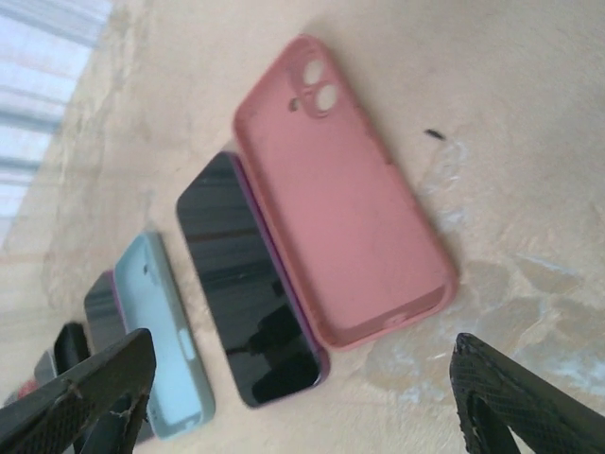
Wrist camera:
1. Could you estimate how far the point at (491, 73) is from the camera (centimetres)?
approx. 14.3 centimetres
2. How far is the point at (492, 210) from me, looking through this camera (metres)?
approx. 0.142 metres
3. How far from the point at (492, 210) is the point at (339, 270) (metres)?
approx. 0.076 metres
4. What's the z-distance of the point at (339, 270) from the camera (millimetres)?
approx. 187 millimetres
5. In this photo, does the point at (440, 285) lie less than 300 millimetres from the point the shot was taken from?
yes
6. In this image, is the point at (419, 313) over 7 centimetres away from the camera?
yes
